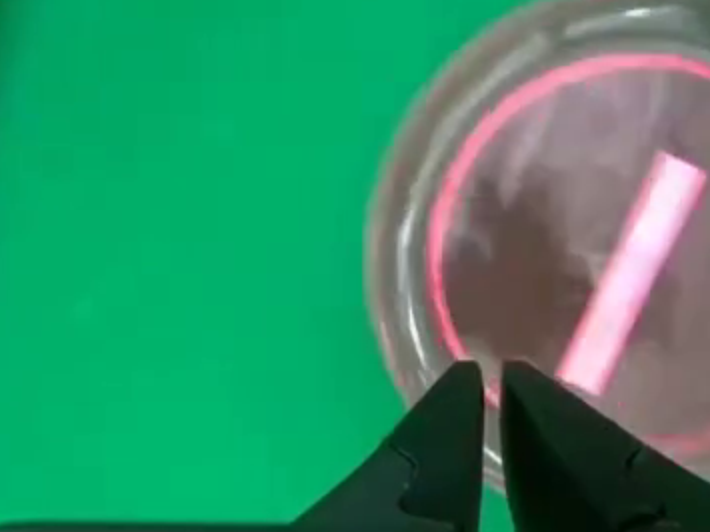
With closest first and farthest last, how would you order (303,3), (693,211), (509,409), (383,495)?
(383,495)
(509,409)
(693,211)
(303,3)

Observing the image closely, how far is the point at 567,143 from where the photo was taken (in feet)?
0.540

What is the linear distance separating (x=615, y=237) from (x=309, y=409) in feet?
0.357

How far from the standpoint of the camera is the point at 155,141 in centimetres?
21.6

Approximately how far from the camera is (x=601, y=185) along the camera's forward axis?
0.534 ft

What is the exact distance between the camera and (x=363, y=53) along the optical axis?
0.201m

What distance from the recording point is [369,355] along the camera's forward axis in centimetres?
20.4

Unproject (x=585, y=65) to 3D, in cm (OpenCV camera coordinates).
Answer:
(6.2, -5.4, 16.9)

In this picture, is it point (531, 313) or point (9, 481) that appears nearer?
point (531, 313)

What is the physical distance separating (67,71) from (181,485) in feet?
0.456

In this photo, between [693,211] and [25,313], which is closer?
[693,211]

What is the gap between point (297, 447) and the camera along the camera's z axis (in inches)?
8.31

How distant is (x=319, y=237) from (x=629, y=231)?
3.70 inches

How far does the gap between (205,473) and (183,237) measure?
0.078m

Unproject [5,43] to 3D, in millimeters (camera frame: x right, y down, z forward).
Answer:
(-111, -71, 222)

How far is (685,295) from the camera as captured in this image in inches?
6.30

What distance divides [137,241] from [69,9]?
0.076 meters

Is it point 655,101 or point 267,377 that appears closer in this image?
point 655,101

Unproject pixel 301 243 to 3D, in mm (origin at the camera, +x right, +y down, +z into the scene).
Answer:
(-16, -7, 209)

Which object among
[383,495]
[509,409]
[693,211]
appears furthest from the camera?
[693,211]

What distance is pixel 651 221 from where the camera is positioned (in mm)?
161

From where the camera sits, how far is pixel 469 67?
0.186 meters

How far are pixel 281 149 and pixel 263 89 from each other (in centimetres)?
1.9
